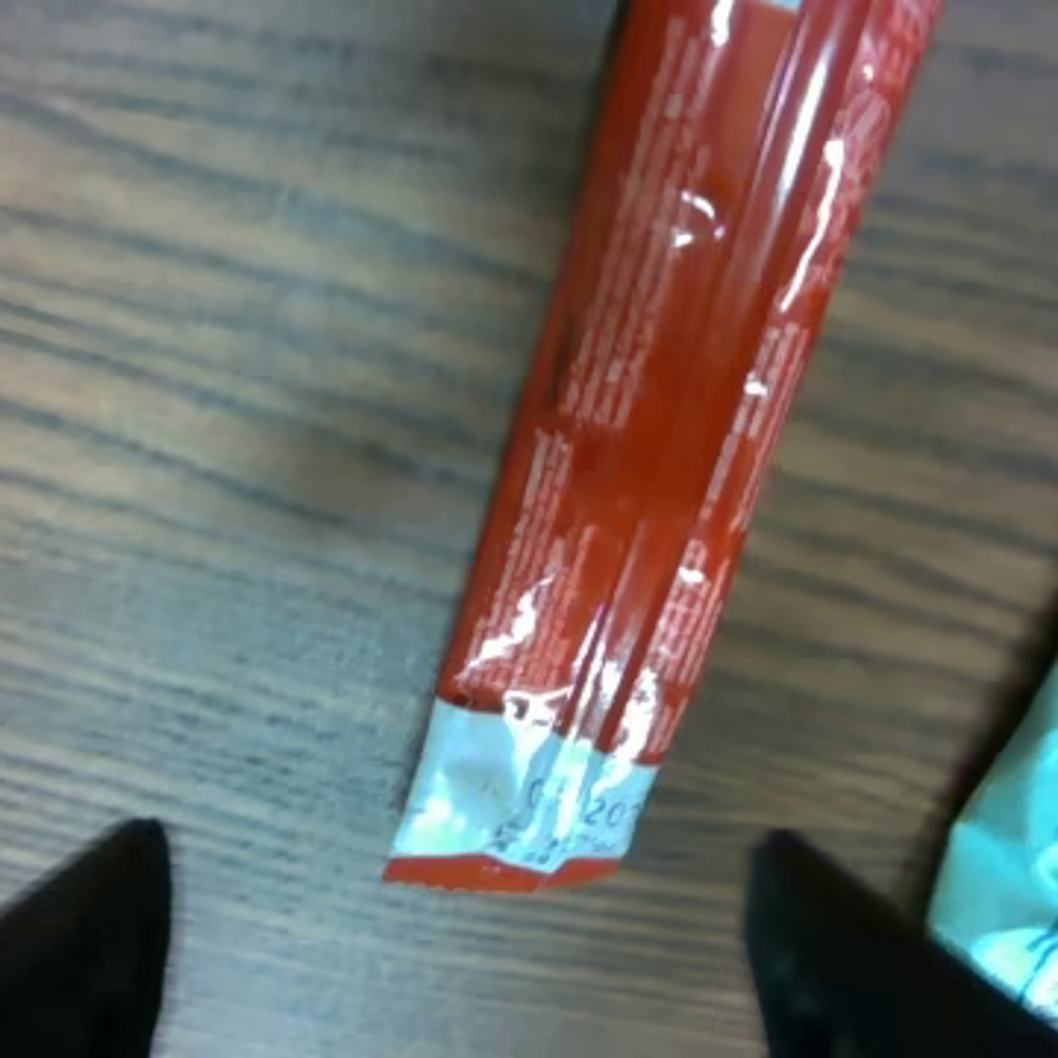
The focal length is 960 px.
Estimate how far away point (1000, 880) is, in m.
0.123
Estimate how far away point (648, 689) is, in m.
0.117
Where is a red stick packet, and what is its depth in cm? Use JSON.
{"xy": [753, 83], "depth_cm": 9.0}
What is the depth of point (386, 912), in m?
0.147
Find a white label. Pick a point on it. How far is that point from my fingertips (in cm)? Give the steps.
Where the fingertips would meet: pixel (465, 874), depth ≈ 9.5 cm
White label: pixel (524, 797), depth ≈ 12.5 cm
Forward = object depth - fingertip depth = 12.5 - 9.5 = 3.0 cm
Right of the fingertips ≈ 0.8 cm
Down from the fingertips ≈ 0.1 cm
Total distance = sqrt(forward^2 + right^2 + down^2) = sqrt(3.0^2 + 0.8^2 + 0.1^2) = 3.1 cm
